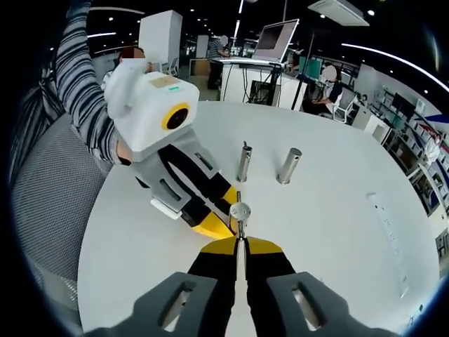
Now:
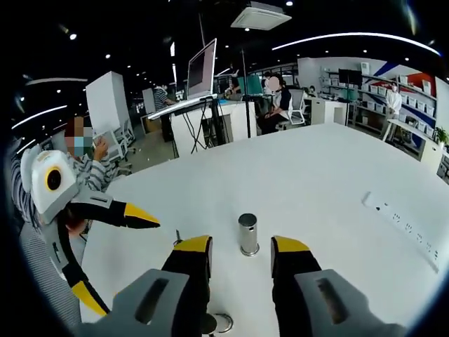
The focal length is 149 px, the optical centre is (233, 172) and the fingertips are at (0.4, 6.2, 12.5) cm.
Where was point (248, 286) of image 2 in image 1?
[276, 204]
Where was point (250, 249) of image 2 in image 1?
[284, 179]
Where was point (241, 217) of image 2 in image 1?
[291, 149]
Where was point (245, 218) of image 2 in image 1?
[294, 150]
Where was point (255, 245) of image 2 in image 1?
[288, 178]
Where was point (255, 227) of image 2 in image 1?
[298, 159]
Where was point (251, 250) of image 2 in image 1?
[284, 180]
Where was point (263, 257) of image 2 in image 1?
[292, 189]
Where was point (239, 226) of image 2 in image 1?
[288, 153]
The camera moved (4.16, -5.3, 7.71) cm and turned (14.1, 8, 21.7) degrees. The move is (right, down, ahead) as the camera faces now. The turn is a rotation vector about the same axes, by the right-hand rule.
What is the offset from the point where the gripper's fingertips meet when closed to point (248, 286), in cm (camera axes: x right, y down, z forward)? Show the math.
Match in image 1: (276, 204)
Lens distortion: too large to triangulate
Depth: about 13.2 cm
Right of the camera: about 1.8 cm
Down from the camera: about 13.1 cm
From the fingertips = (right, down, depth) - fingertips = (1.8, 13.1, 13.2) - (0.4, 6.2, 12.5) = (1.4, 6.9, 0.7) cm
Between the fingers? no
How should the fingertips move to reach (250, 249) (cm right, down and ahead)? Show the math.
Match in image 1: (284, 179)
Lens distortion: too large to triangulate
Depth: about 16.4 cm
Right of the camera: about 2.1 cm
Down from the camera: about 9.5 cm
From the fingertips = (right, down, depth) - fingertips = (2.1, 9.5, 16.4) - (0.4, 6.2, 12.5) = (1.7, 3.3, 3.9) cm
Between the fingers? no
